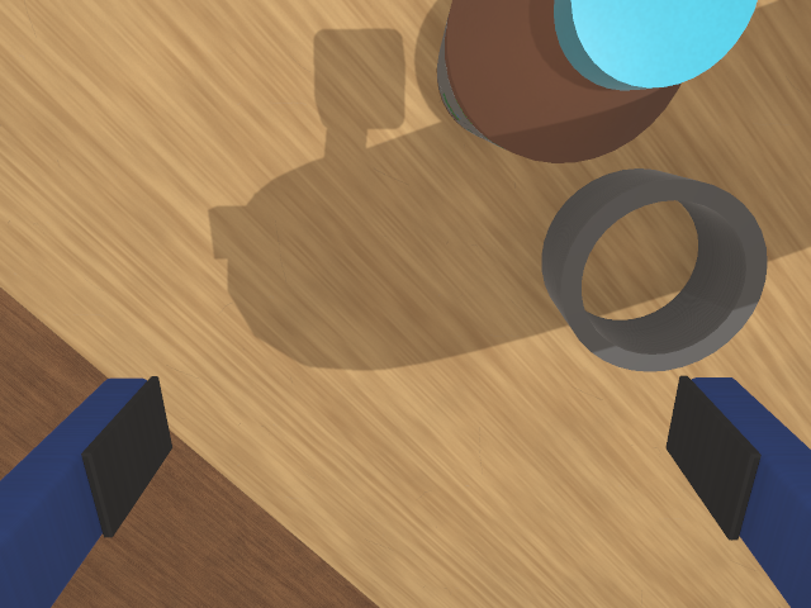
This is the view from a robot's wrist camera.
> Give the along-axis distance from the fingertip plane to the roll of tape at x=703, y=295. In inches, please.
7.7in
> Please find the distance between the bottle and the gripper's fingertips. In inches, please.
2.7in
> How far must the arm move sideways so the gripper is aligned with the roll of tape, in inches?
right: 6.0in
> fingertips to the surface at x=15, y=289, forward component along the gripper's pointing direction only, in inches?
8.7in
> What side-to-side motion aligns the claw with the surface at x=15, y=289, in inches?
left: 9.3in
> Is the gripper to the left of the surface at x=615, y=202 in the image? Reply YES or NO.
YES
